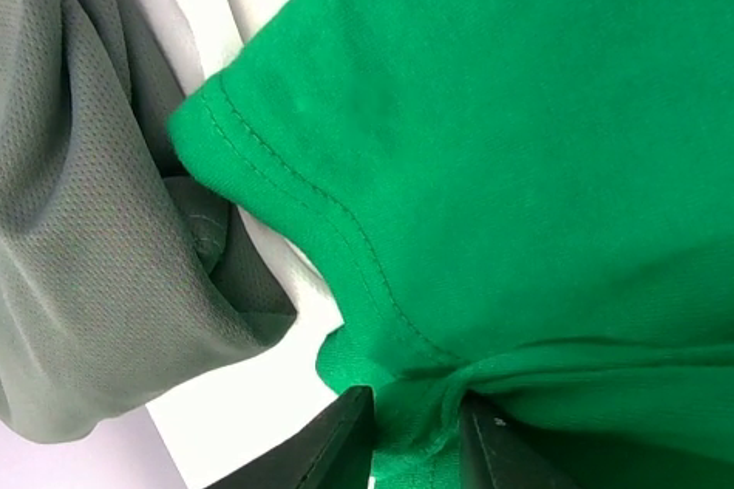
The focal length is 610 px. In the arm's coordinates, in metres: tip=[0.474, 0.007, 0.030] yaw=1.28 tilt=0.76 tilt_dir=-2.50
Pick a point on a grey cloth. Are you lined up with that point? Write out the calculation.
Grey cloth: pixel (107, 282)
Going straight down, the gripper lands at: (413, 400)
Gap right in the picture ≈ -0.054 m
Gap up in the picture ≈ 0.032 m
Picture right, in the arm's axes = (cos(yaw), sin(yaw)) = (cos(1.28), sin(1.28)) = (0.287, 0.958)
Picture up, in the arm's axes = (-sin(yaw), cos(yaw)) = (-0.958, 0.287)
Move = gap right × picture right + gap up × picture up = -0.054 × (0.287, 0.958) + 0.032 × (-0.958, 0.287) = (-0.046, -0.043) m
New position = tip + move = (0.474, 0.007) + (-0.046, -0.043) = (0.428, -0.036) m
Length of the move = √((-0.046)² + (-0.043)²) = 0.063 m
Lined up (within 0.02 m)? 0.063 ≥ 0.02, so no
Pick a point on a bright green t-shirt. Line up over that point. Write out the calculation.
Bright green t-shirt: pixel (615, 194)
Going straight down, the gripper lands at: (413, 400)
Gap right in the picture ≈ 0.043 m
Gap up in the picture ≈ 0.057 m
Picture right, in the arm's axes = (cos(yaw), sin(yaw)) = (cos(1.28), sin(1.28)) = (0.287, 0.958)
Picture up, in the arm's axes = (-sin(yaw), cos(yaw)) = (-0.958, 0.287)
Move = gap right × picture right + gap up × picture up = 0.043 × (0.287, 0.958) + 0.057 × (-0.958, 0.287) = (-0.042, 0.058) m
New position = tip + move = (0.474, 0.007) + (-0.042, 0.058) = (0.432, 0.065) m
Length of the move = √((-0.042)² + 0.058²) = 0.072 m
Already lined up (within 0.02 m)? 0.072 ≥ 0.02, so no
